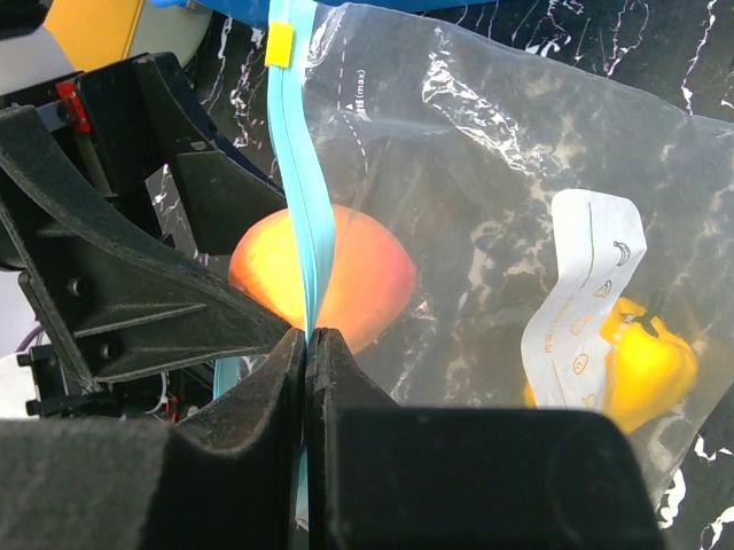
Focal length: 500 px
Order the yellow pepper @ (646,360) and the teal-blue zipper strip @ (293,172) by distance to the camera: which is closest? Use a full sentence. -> Of the yellow pepper @ (646,360) and the teal-blue zipper strip @ (293,172), nearest the camera position is the teal-blue zipper strip.
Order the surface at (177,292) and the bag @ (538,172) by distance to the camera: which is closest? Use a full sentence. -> Of the surface at (177,292) and the bag @ (538,172), nearest the camera position is the surface at (177,292).
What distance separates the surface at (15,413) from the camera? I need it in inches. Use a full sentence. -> From the lens, the surface at (15,413) is about 16.0 inches away.
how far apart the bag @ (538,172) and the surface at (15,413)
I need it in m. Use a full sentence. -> The Euclidean distance from the bag @ (538,172) to the surface at (15,413) measures 0.466 metres.
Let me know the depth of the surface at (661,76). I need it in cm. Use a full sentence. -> The camera is separated from the surface at (661,76) by 32.1 centimetres.
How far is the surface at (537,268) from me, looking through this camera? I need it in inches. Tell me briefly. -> The surface at (537,268) sits 13.8 inches from the camera.
